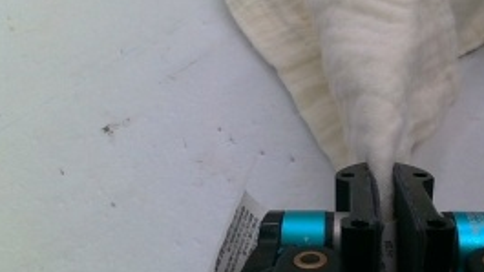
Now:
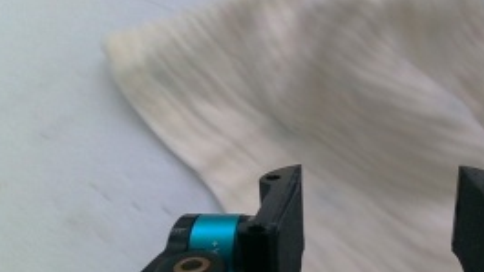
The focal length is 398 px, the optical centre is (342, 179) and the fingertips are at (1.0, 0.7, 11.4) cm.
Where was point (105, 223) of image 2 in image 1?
[230, 165]
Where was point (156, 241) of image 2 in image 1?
[279, 187]
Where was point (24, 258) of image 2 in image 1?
[155, 192]
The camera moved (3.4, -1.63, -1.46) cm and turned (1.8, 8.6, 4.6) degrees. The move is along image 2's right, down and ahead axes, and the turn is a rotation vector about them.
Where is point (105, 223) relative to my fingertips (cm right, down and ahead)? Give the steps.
Same point in image 1: (230, 165)
Lens distortion: small
Without the rotation = (230, 165) rotated by (-1.8, -8.6, -4.6) degrees = (162, 189)
Disparity in x = 162 - 105 = 57 px
Pixels from centre = 162 - 342 = -180 px
Depth = (focal length * move right - pixels from centre * move ahead) / disparity = (398 * 3.4 - (-180) * (-1.46)) / 57 = (1353.2 - 262.8) / 57 = 1090.4 / 57 = 19.1 cm
Right of the camera ~ -11.5 cm
Down from the camera ~ 2.2 cm
Offset = (right, down, depth) - fingertips = (-11.5, 2.2, 19.1) - (1.0, 0.7, 11.4) = (-12.5, 1.5, 7.7) cm
Would closing now pinch that exact spot? no
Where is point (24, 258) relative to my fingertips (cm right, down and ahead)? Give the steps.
Same point in image 1: (155, 192)
Lens distortion: small
Without the rotation = (155, 192) rotated by (-1.8, -8.6, -4.6) degrees = (78, 225)
Disparity in x = 78 - 24 = 54 px
Pixels from centre = 78 - 342 = -264 px
Depth = (focal length * move right - pixels from centre * move ahead) / disparity = (398 * 3.4 - (-264) * (-1.46)) / 54 = (1353.2 - 385.44) / 54 = 967.76 / 54 = 17.9 cm
Right of the camera ~ -14.5 cm
Down from the camera ~ 3.6 cm
Offset = (right, down, depth) - fingertips = (-14.5, 3.6, 17.9) - (1.0, 0.7, 11.4) = (-15.5, 2.9, 6.5) cm
Would closing now pinch that exact spot? no
